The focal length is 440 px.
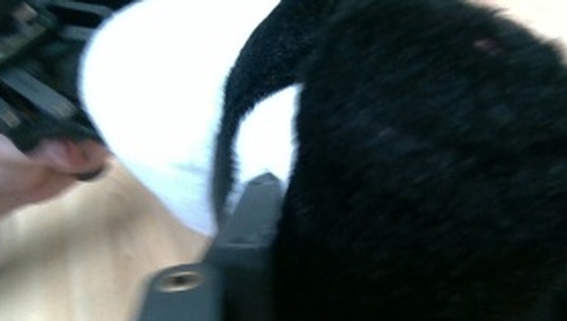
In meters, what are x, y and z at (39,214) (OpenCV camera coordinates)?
(-0.222, 0.050, 0.435)

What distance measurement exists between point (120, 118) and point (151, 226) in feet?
0.640

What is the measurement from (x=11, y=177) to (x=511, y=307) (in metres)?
0.316

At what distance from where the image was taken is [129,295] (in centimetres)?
30.5

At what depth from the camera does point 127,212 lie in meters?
0.372

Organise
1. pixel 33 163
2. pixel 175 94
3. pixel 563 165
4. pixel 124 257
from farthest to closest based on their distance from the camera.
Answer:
pixel 124 257, pixel 33 163, pixel 175 94, pixel 563 165

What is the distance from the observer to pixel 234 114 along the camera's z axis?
0.134m

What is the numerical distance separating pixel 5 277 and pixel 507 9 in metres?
0.458

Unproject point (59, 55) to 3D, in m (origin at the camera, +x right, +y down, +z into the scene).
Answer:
(-0.118, -0.056, 0.255)

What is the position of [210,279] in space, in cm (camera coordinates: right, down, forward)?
(-1.1, 1.8, 6.8)

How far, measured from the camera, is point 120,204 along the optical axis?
0.386m

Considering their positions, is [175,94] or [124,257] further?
[124,257]

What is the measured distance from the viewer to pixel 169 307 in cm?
6.2

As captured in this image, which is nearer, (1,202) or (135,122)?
(135,122)

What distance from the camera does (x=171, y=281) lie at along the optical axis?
0.228 feet

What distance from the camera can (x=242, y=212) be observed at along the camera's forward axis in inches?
3.39

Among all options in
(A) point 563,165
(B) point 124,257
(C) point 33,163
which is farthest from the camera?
(B) point 124,257

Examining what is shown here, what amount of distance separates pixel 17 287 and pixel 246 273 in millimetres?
372

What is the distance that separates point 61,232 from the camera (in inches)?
15.63

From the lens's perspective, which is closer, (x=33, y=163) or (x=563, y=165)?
(x=563, y=165)

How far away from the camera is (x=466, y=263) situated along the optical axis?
5.7 centimetres

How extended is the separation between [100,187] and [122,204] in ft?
0.152
